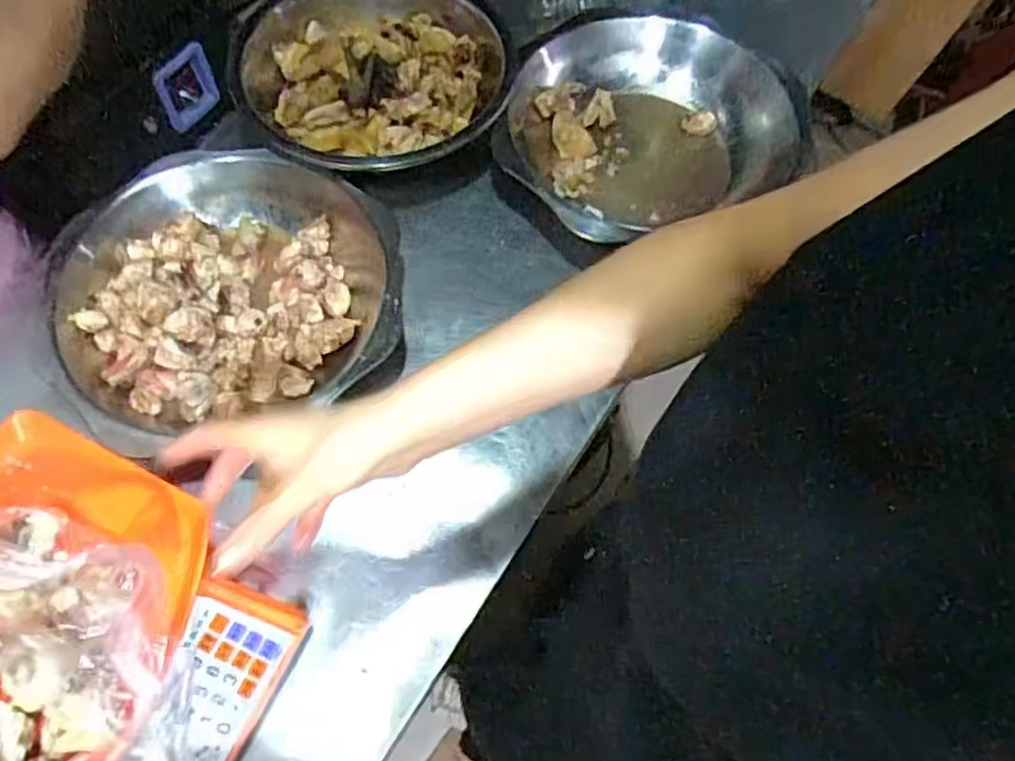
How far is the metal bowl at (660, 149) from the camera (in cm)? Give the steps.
Endpoints: (490, 134), (806, 132)
Physical size: about 37.5 cm
Size in the image = sqrt((806 - 490)^2 + (134 - 132)^2) = 316 px
Focal length: about 670 px
Distance from the camera = focal length * physical size / size in the image = 670 * 37.5 / 316 = 79.5 cm
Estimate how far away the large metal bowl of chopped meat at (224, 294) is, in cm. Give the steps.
Endpoints: (45, 302), (402, 302)
Physical size: about 37.1 cm
Size in the image = 402 - 45 = 357 px
Distance from the camera = focal length * physical size / size in the image = 670 * 37.1 / 357 = 69.6 cm
